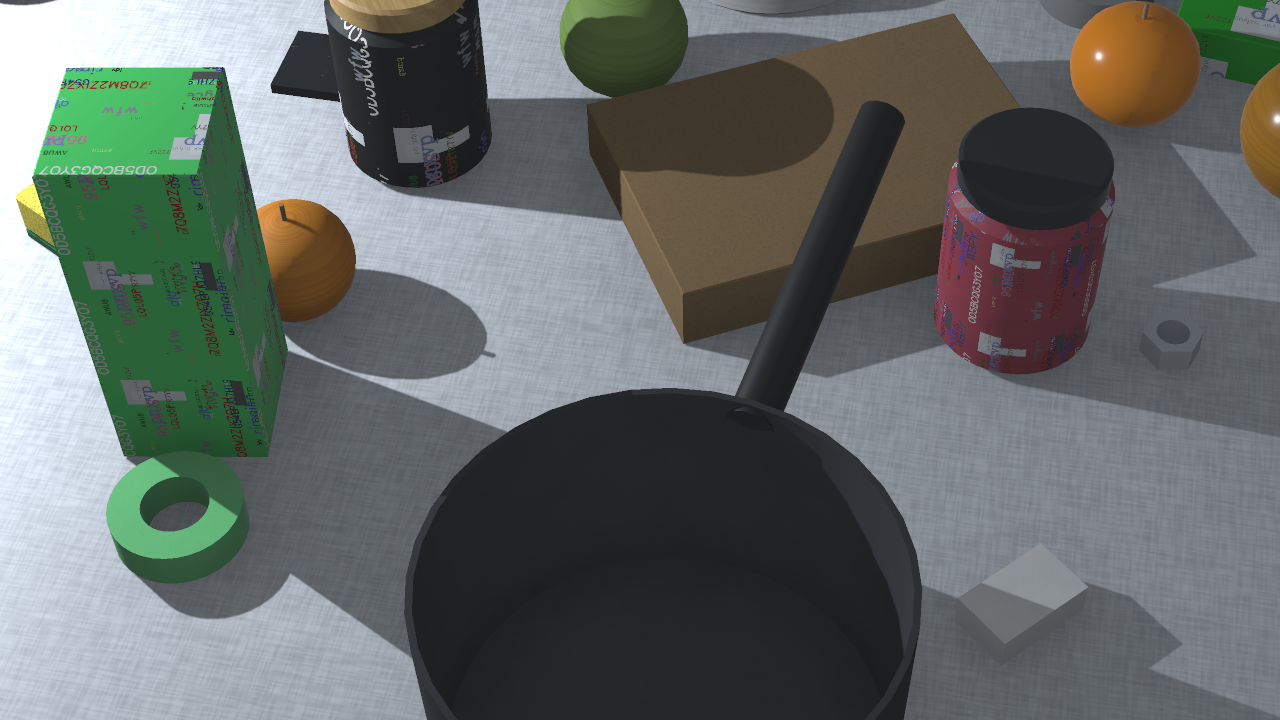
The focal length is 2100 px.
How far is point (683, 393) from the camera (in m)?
0.875
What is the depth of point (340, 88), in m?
1.098
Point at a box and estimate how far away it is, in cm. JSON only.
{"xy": [770, 160], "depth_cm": 108.3}
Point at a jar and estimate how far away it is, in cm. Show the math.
Location: (1023, 240)
Edges: (998, 371), (1046, 109)
Apparent size = sqrt((1046 - 998)^2 + (371 - 109)^2) = 266 px
True size: about 12.9 cm
Distance from the camera = focal length * true size / apparent size = 2100 * 12.9 / 266 = 101.8 cm
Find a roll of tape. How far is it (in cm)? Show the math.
Location: (187, 544)
Edges: (113, 540), (243, 494)
Apparent size = sqrt((243 - 113)^2 + (540 - 494)^2) = 138 px
True size: about 6.2 cm
Distance from the camera = focal length * true size / apparent size = 2100 * 6.2 / 138 = 94.3 cm
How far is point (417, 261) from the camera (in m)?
1.092
